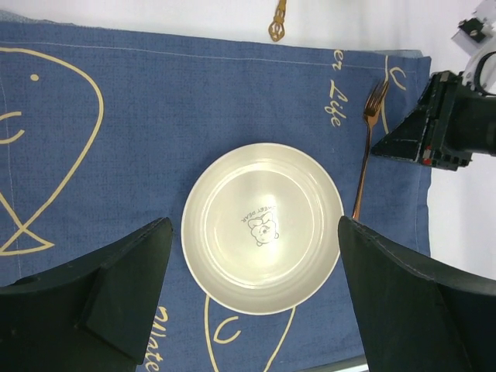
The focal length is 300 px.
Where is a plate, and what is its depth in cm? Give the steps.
Pixel: (262, 212)
Opposite edges: (262, 143), (262, 314)
Size in pixels = 314 - 143 = 171 px
Physical size ≈ 19.8 cm
Depth = focal length × physical size / size in pixels = 300 × 19.8 / 171 = 34.7 cm
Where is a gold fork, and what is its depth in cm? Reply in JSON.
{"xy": [376, 98], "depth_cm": 40.8}
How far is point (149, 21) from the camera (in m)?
0.331
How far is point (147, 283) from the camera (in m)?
0.117
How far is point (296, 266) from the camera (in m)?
0.382
